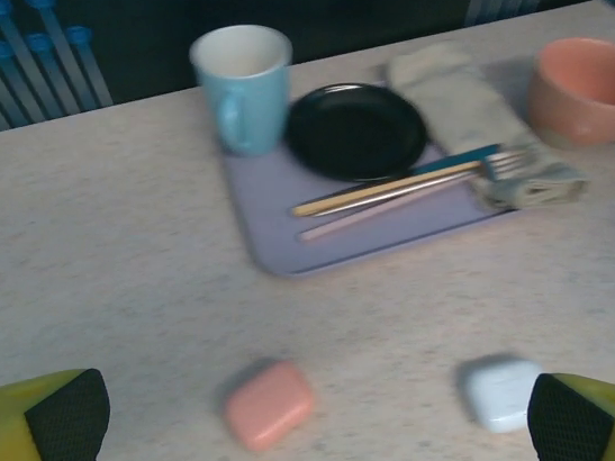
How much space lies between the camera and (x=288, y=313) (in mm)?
353

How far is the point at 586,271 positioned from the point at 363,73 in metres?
0.334

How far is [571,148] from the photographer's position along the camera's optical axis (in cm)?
45.4

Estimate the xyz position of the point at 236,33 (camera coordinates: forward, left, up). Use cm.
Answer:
(40.8, 6.6, 18.4)

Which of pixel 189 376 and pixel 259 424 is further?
pixel 189 376

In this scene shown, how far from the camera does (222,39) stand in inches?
15.90

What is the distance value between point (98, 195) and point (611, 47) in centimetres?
54.2

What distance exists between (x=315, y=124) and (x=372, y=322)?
0.219 meters

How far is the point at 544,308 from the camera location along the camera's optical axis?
0.357m

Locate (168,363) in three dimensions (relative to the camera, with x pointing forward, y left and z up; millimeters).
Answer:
(327, 105, -100)

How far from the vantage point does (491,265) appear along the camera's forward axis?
1.249ft

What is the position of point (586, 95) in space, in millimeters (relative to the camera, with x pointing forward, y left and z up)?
(477, -308, 149)

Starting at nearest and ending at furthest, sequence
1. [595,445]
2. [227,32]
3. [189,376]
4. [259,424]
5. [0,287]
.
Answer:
[595,445] < [259,424] < [189,376] < [0,287] < [227,32]

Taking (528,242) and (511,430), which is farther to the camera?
(528,242)

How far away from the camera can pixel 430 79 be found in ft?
1.612

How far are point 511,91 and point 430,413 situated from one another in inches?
15.92

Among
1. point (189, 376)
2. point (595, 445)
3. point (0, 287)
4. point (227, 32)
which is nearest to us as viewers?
point (595, 445)

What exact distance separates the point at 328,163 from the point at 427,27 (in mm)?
309

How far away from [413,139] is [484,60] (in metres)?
0.213

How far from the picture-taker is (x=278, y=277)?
0.373 m

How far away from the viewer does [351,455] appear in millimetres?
291

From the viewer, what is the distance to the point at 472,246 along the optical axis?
0.393 metres

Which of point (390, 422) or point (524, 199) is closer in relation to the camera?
point (390, 422)
